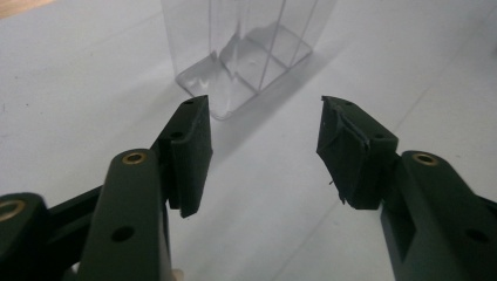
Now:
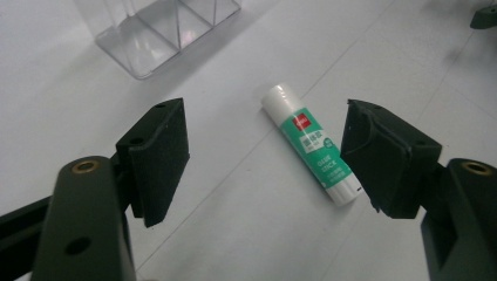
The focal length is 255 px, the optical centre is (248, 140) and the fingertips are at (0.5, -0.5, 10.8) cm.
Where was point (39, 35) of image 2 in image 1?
[125, 73]
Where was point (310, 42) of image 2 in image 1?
[383, 86]
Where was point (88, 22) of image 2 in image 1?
[174, 59]
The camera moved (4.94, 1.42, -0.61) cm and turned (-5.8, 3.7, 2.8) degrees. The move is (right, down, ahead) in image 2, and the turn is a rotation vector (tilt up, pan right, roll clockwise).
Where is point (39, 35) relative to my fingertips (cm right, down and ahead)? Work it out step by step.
In image 1: (125, 73)
Lens distortion: small
Corrected for the turn = (125, 73) rotated by (5.8, -3.7, -2.8) degrees = (96, 49)
Parallax in x = 96 - 39 = 57 px
Pixels from centre = 96 - 248 = -152 px
Depth = (focal length * move right - pixels from centre * move ahead) / parallax = (255 * 4.94 - (-152) * (-0.61)) / 57 = (1259.7 - 92.72) / 57 = 1166.98 / 57 = 20.5 cm
Right of the camera ~ -17.0 cm
Down from the camera ~ -8.5 cm
From the fingertips = (right, down, depth) - fingertips = (-17.0, -8.5, 20.5) - (0.5, -0.5, 10.8) = (-17.5, -8.0, 9.7) cm
Is that point where the fingertips would close? no
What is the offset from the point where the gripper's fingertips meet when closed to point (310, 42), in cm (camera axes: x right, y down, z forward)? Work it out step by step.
In image 1: (383, 86)
Lens distortion: small
Corrected for the turn = (383, 86) rotated by (5.8, -3.7, -2.8) degrees = (363, 54)
Parallax in x = 363 - 310 = 53 px
Pixels from centre = 363 - 248 = 115 px
Depth = (focal length * move right - pixels from centre * move ahead) / parallax = (255 * 4.94 - 115 * (-0.61)) / 53 = (1259.7 - (-70.15)) / 53 = 1329.85 / 53 = 25.1 cm
Right of the camera = (x - centre x) * depth / focal length = (310 - 248) * 25.1 / 255 = 6.1 cm
Down from the camera = (y - centre y) * depth / focal length = (42 - 140) * 25.1 / 255 = -9.6 cm
From the fingertips = (right, down, depth) - fingertips = (6.1, -9.6, 25.1) - (0.5, -0.5, 10.8) = (5.6, -9.1, 14.3) cm
Is that point where the fingertips would close? no
